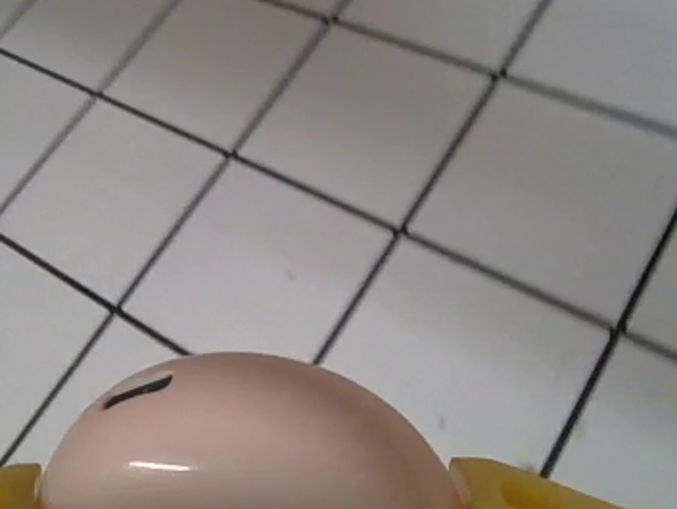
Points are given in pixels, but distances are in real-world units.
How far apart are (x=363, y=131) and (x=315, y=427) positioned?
32.6cm

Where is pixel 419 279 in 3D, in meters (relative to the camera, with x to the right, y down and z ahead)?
(0.035, 0.011, 0.347)

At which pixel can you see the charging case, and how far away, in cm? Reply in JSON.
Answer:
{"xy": [244, 475], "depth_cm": 7.0}

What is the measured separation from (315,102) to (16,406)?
21.4 centimetres

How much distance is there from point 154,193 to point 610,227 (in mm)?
218

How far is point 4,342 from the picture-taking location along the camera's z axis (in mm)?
360

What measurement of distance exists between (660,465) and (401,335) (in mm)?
107

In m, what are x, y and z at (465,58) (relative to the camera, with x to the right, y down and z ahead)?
(0.064, -0.101, 0.400)

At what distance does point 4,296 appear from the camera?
373 mm

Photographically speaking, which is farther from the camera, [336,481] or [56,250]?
[56,250]

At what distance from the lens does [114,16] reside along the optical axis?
1.493ft

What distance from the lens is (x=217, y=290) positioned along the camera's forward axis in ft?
1.174

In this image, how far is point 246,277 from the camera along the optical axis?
0.359 metres

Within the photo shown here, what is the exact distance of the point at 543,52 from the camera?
39.4 cm

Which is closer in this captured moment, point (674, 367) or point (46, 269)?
point (674, 367)

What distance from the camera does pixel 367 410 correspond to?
0.251 ft

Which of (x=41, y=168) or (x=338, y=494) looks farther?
(x=41, y=168)

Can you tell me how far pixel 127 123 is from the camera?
41.4 centimetres
